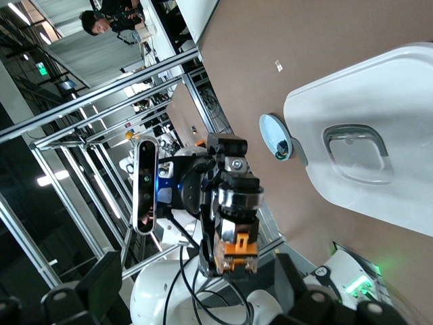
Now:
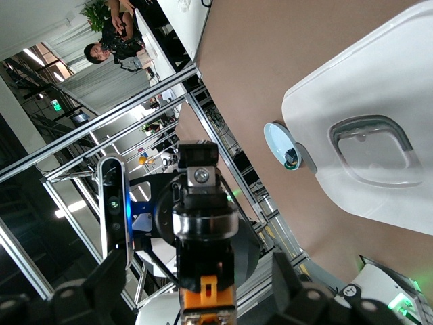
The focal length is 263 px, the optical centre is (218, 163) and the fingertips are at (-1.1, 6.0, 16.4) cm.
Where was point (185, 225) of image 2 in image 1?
[228, 197]
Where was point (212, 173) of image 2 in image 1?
[244, 163]
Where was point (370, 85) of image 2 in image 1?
[362, 101]
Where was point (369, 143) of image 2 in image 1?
[354, 147]
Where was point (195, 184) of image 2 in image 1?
[233, 170]
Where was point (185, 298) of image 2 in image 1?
[224, 247]
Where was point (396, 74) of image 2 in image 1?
[384, 96]
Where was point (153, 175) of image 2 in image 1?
[176, 157]
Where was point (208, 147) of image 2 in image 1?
[240, 142]
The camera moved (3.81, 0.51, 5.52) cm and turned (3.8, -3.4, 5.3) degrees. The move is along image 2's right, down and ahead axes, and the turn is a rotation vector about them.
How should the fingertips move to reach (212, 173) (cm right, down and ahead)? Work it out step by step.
Same point in image 1: (244, 163)
Lens distortion: small
Corrected for the turn = (244, 163) rotated by (-3.8, 3.4, -5.3) degrees = (261, 177)
Disparity in x = 261 - 212 = 49 px
Pixels from centre = 261 - 218 = 43 px
Depth = (focal length * move right - pixels from centre * move ahead) / disparity = (263 * 3.81 - 43 * 5.52) / 49 = (1002.03 - 237.36) / 49 = 764.67 / 49 = 15.6 cm
Right of the camera = (x - centre x) * depth / focal length = (212 - 218) * 15.6 / 263 = -0.4 cm
Down from the camera = (y - centre y) * depth / focal length = (173 - 163) * 15.6 / 263 = 0.6 cm
From the fingertips = (right, down, depth) - fingertips = (-0.4, 0.6, 15.6) - (-1.1, 6.0, 16.4) = (0.7, -5.4, -0.8) cm
Between the fingers? no
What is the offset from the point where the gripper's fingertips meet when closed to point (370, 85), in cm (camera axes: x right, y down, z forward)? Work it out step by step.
Same point in image 1: (362, 101)
Lens distortion: small
Corrected for the turn = (362, 101) rotated by (-3.8, 3.4, -5.3) degrees = (375, 103)
Disparity in y = 103 - 85 = 18 px
Pixels from centre = 103 - 163 = -60 px
Depth = (focal length * move down - pixels from centre * move ahead) / disparity = (263 * 0.51 - (-60) * 5.52) / 18 = (134.13 - (-331.2)) / 18 = 465.33 / 18 = 25.9 cm
Right of the camera: about 15.2 cm
Down from the camera: about -7.7 cm
From the fingertips = (right, down, depth) - fingertips = (15.2, -7.7, 25.9) - (-1.1, 6.0, 16.4) = (16.3, -13.7, 9.5) cm
Between the fingers? no
